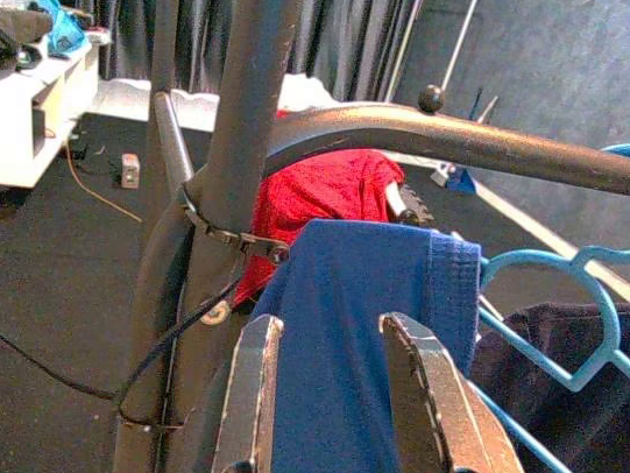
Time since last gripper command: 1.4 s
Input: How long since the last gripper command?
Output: The last gripper command was 1.4 s ago.
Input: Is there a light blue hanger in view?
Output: Yes, there is a light blue hanger on the right.
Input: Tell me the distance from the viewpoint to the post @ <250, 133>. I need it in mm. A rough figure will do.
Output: 132 millimeters.
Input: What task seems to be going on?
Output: Handling clothes on a rack
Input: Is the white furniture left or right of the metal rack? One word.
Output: Left
